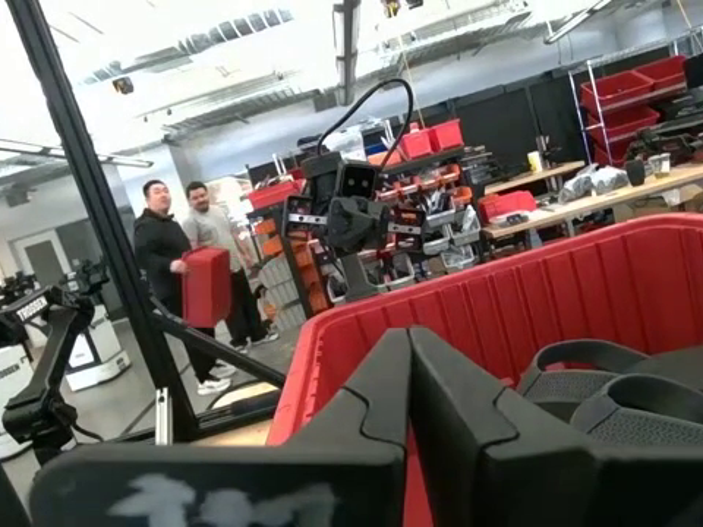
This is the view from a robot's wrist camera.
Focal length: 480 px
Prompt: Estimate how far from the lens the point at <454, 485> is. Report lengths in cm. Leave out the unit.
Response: 6.9

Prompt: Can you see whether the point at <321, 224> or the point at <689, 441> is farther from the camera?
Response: point at <321, 224>

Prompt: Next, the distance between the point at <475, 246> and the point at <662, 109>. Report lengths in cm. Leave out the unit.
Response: 318.6

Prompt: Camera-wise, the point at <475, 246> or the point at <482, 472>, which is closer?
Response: point at <482, 472>

